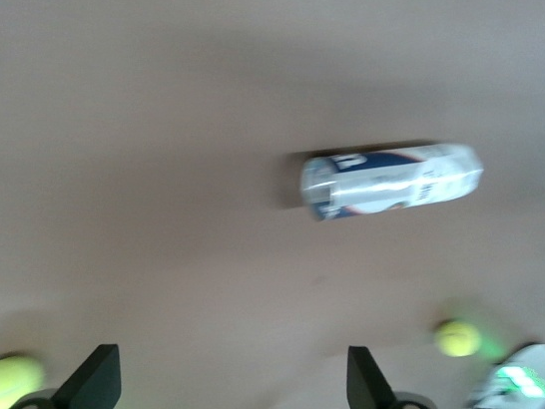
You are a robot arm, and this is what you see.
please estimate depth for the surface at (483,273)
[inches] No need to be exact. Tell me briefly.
The surface at (483,273) has a depth from the camera of 29in.
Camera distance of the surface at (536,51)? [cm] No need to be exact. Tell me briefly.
The distance from the camera to the surface at (536,51) is 53cm.
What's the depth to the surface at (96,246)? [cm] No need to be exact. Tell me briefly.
The range from the camera to the surface at (96,246) is 42cm.
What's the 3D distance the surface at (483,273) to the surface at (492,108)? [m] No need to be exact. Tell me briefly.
Going straight from the surface at (483,273) to the surface at (492,108) covers 0.34m.
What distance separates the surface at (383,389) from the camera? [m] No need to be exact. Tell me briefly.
Relative to the camera, the surface at (383,389) sits at a depth of 0.12m.
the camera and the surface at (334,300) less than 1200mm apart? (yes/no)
yes
